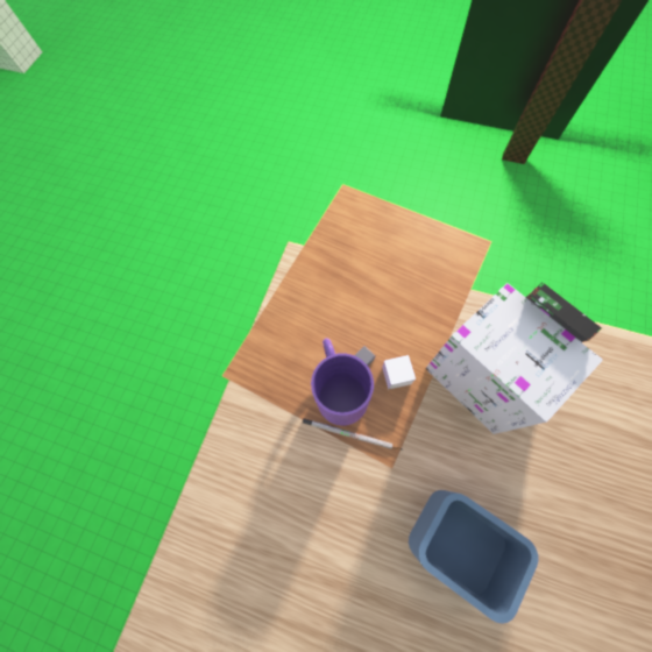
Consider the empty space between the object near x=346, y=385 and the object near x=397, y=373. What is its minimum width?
3.1 cm.
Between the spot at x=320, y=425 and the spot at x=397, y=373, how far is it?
13.0 cm.
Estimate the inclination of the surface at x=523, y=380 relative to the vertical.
90°.
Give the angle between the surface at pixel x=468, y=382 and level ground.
90°.
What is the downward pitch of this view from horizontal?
69°.
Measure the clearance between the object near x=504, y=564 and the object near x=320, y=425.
6.4 cm.
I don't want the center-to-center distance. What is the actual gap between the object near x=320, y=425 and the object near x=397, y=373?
7.3 cm.
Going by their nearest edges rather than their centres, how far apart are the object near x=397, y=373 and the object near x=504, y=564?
14.3 cm.
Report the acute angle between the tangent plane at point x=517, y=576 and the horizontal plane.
89°.
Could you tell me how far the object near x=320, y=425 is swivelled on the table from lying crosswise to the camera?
16°.
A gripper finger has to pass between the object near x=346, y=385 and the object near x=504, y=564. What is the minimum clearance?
13.3 cm.
